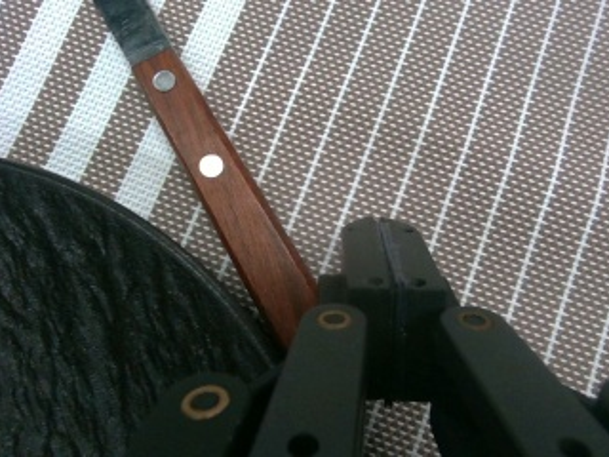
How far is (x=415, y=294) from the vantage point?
0.071m

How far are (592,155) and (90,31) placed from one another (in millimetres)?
153

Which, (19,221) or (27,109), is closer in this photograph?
(19,221)

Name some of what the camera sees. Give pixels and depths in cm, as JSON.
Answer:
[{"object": "plate", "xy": [50, 315], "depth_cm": 10.0}, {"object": "knife handle", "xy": [231, 198], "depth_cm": 11.0}]

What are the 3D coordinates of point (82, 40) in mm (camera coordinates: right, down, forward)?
(-66, -56, 129)

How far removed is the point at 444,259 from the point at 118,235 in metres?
0.081

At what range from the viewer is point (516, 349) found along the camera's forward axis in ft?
0.190

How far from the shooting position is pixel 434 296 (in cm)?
7.1

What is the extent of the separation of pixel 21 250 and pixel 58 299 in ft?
0.045

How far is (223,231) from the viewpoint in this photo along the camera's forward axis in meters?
0.109

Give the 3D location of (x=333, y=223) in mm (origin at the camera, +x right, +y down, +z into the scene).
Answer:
(8, -1, 115)

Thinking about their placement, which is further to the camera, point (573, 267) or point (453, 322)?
point (573, 267)

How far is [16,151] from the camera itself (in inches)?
4.92

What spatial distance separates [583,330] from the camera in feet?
0.348

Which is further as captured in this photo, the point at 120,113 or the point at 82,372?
the point at 120,113

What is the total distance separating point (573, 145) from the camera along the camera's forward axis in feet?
0.371

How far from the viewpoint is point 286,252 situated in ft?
0.350

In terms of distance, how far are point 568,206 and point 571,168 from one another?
11 mm
